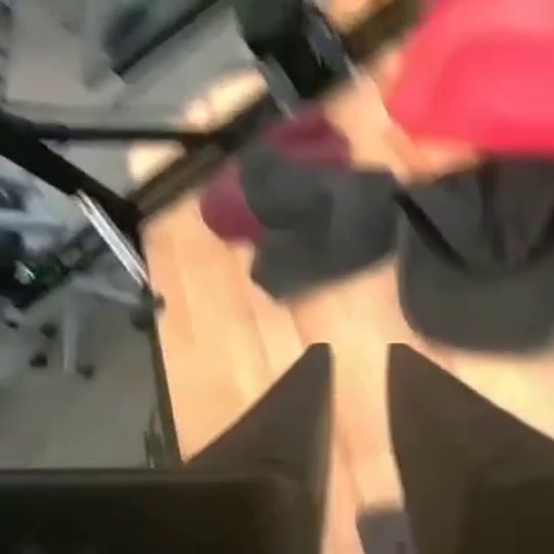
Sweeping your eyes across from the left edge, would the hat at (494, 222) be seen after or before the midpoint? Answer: After.
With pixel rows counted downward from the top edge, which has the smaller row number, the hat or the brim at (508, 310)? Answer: The hat.
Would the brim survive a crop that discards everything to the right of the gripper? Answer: No.
